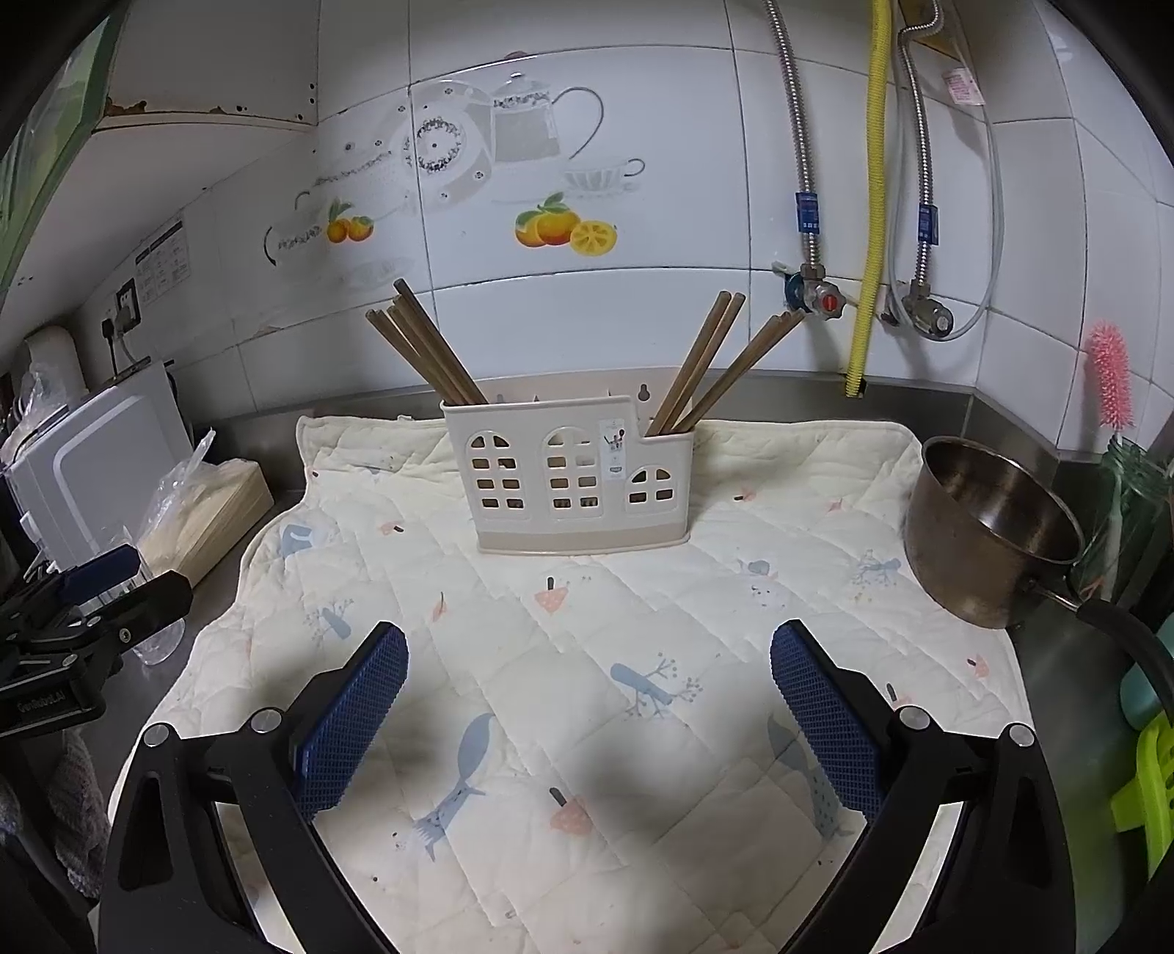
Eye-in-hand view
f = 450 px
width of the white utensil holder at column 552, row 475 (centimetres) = 18.7
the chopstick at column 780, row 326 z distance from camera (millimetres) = 254
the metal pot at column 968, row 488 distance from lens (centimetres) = 33.8
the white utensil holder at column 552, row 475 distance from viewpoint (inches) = 13.9
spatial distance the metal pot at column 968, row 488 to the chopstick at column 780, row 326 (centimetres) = 29.6
